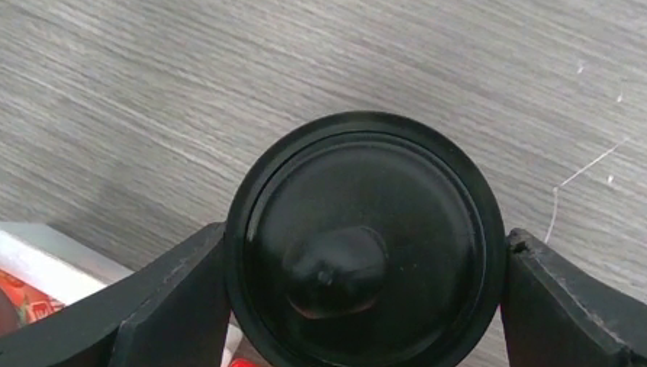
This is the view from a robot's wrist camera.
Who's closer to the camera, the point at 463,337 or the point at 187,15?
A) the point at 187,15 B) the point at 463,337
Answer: B) the point at 463,337
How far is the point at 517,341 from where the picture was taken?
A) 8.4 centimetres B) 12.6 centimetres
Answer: B) 12.6 centimetres
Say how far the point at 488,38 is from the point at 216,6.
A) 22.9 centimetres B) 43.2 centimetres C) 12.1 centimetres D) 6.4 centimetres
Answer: C) 12.1 centimetres
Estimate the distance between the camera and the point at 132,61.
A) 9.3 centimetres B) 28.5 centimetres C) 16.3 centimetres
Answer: B) 28.5 centimetres
